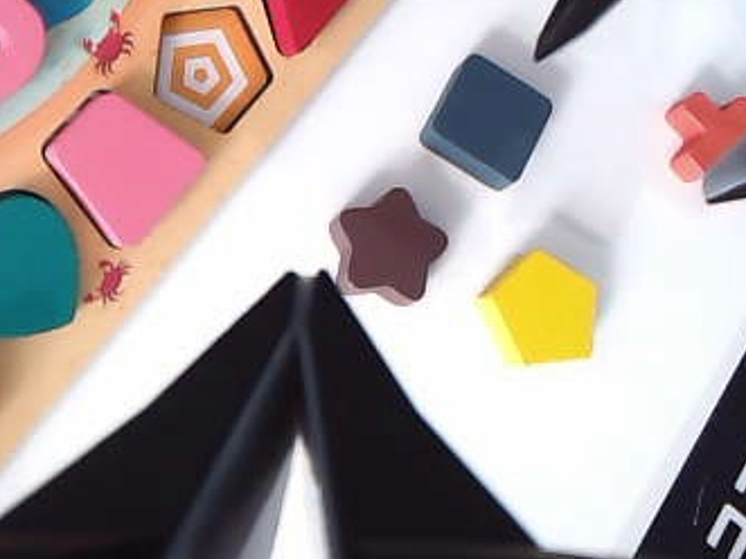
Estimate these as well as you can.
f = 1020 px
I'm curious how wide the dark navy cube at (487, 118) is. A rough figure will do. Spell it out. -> three centimetres
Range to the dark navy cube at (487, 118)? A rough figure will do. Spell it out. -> thirty-one centimetres
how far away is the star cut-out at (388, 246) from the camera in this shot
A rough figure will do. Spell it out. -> twenty-nine centimetres
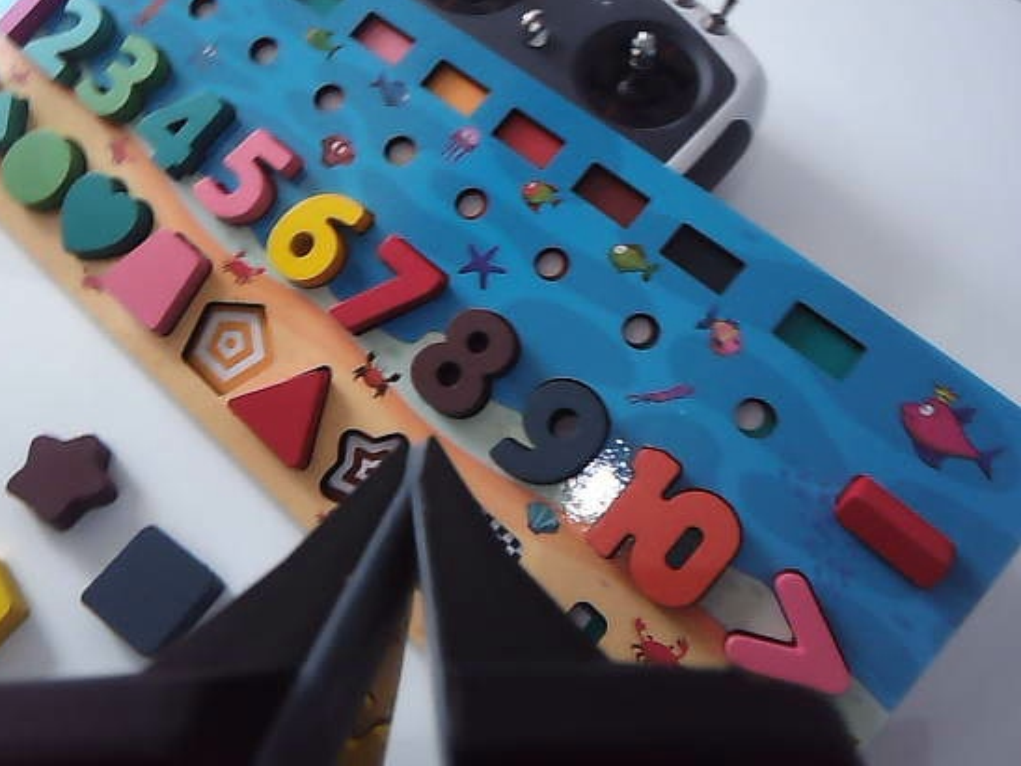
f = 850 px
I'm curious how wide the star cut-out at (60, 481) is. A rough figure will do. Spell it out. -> three centimetres
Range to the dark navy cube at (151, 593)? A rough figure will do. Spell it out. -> twenty-eight centimetres
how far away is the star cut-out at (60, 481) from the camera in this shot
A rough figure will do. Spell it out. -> twenty-nine centimetres
